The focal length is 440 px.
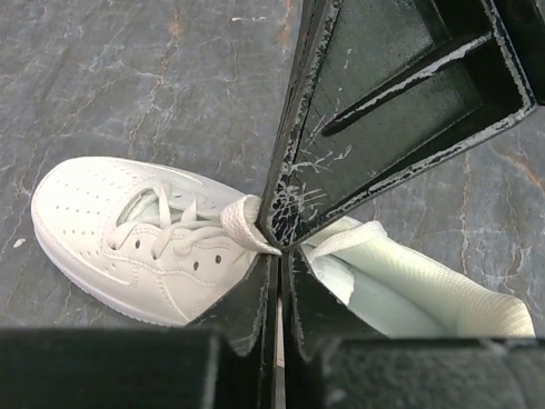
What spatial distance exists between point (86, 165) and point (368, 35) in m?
0.21

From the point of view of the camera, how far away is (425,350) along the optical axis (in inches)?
1.29

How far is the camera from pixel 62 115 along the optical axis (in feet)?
1.16

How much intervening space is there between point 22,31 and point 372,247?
1.242 ft

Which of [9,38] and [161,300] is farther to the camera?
[9,38]

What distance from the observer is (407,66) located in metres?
0.12

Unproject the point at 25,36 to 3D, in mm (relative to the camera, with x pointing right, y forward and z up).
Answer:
(-223, 395, 152)

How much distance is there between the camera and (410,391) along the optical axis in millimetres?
31

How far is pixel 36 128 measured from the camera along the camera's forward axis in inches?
13.68

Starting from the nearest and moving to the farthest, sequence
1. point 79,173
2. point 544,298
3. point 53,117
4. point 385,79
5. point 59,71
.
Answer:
point 385,79 < point 79,173 < point 544,298 < point 53,117 < point 59,71

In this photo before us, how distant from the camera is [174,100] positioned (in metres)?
0.36

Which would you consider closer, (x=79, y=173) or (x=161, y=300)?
(x=161, y=300)

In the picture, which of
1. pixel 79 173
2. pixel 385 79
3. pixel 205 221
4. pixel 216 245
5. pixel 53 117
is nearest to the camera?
pixel 385 79

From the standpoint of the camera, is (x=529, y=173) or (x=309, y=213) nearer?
(x=309, y=213)

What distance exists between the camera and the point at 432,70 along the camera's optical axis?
0.366 ft

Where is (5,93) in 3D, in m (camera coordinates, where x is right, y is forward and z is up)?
(-0.221, 0.363, 0.091)

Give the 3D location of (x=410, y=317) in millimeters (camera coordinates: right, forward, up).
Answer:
(77, 239, -62)

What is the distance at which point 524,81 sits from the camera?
10.7cm

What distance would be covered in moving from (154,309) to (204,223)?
62mm

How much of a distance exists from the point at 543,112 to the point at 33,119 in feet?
1.39

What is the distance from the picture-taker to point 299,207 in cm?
12.2

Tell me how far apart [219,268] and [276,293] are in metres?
0.09

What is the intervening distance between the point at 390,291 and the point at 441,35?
155mm
